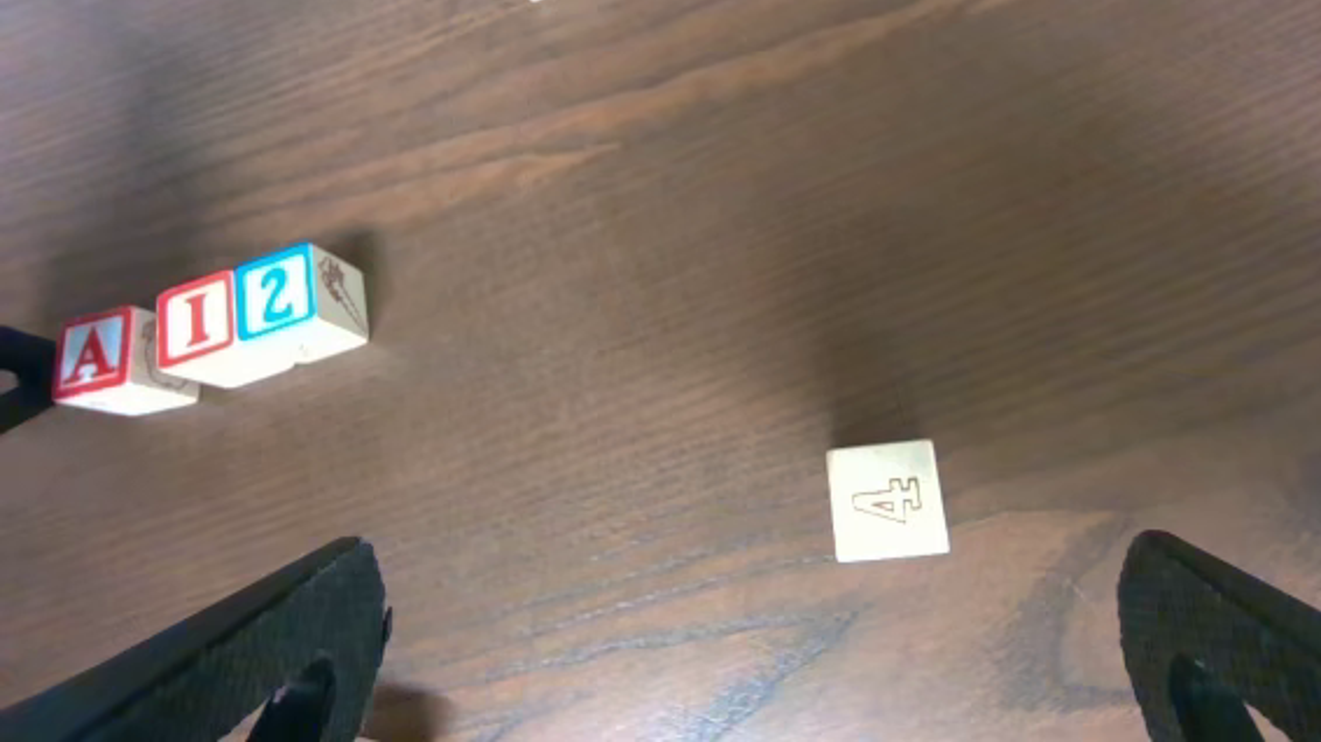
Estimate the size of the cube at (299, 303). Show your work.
Real size ≈ 4.2 cm
Edges: (293, 249), (306, 363)
Size in pixels = √((306 − 293)² + (363 − 249)²) = 115 px
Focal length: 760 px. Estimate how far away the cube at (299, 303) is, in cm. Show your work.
Distance = focal length × real size / size in pixels = 760 × 4.2 / 115 = 27.8 cm
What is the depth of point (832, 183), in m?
0.268
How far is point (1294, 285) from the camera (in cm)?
23.2
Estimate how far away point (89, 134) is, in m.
0.333
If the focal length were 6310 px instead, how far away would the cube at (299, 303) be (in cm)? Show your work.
Distance = focal length × real size / size in pixels = 6310 × 4.2 / 115 = 230.5 cm
